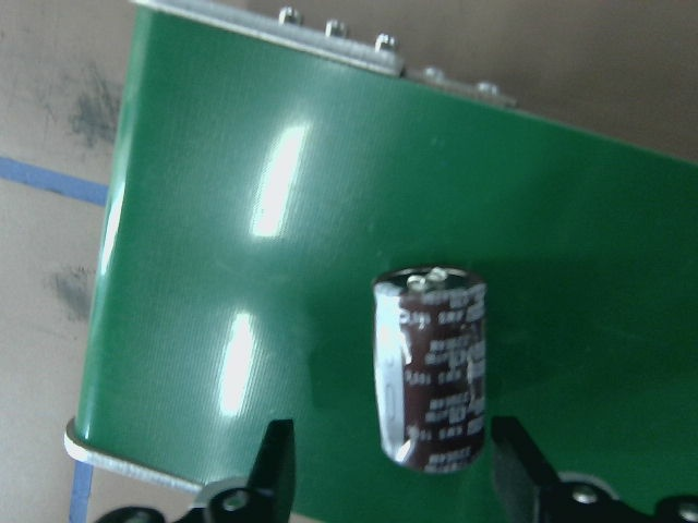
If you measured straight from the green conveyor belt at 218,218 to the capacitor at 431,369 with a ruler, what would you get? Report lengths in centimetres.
7.8 centimetres
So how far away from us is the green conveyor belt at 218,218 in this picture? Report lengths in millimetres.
154 millimetres
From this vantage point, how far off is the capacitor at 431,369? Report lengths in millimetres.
124 millimetres
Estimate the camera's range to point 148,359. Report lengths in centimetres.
16.9 centimetres
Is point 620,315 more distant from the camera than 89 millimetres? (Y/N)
Y
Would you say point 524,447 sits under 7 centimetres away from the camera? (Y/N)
N
